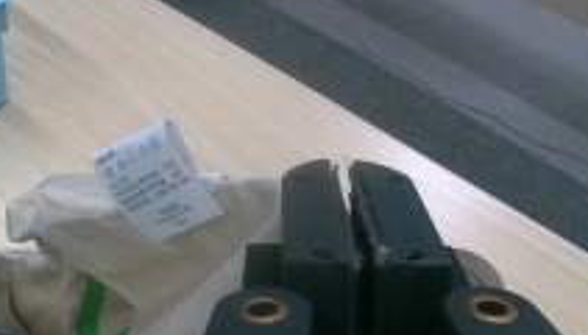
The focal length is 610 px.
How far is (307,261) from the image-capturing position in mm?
75

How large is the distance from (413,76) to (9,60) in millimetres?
1442

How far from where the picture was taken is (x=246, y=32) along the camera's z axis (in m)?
1.73

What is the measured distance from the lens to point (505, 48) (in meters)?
1.98

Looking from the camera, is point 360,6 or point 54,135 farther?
point 360,6

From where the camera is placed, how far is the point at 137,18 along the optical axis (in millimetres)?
507

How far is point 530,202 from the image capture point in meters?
1.50

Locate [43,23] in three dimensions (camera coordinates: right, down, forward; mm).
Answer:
(-198, -113, 474)

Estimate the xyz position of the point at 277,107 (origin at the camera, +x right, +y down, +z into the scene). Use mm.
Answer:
(-13, -46, 464)

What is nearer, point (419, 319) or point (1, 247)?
point (419, 319)

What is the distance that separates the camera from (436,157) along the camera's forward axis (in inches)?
60.34

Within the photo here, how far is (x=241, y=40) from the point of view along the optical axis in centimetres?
169.3

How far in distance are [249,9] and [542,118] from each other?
91.0cm

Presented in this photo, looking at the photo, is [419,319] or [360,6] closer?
[419,319]

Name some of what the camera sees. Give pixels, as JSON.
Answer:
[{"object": "white care label", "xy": [157, 180]}]

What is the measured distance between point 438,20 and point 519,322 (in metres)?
2.06

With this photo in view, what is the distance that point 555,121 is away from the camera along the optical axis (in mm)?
1758

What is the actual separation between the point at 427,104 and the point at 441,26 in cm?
44.1
